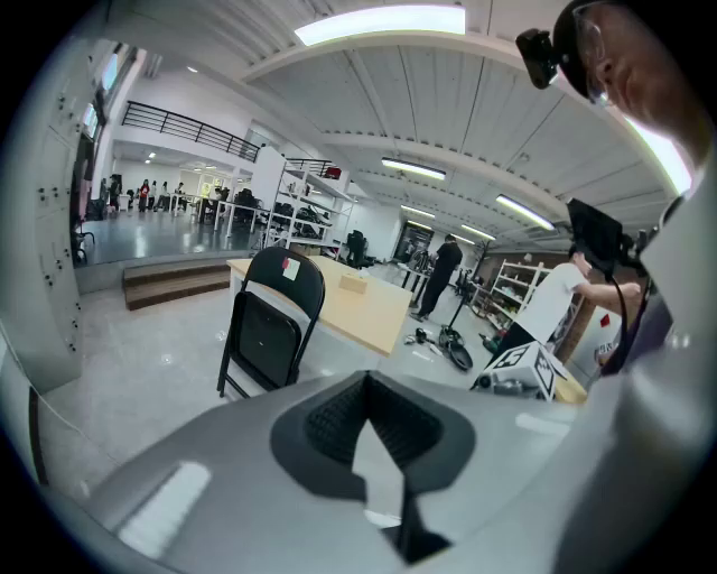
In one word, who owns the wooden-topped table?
I can't tell who owns the table from a photo.
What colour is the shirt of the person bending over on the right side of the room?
White
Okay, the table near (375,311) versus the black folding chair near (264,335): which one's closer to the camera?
the black folding chair
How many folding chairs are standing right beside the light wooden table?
There is one folding chair beside the table.
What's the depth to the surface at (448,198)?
about 3.98 metres
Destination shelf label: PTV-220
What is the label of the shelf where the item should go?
The destination shelf label is PTV-220.
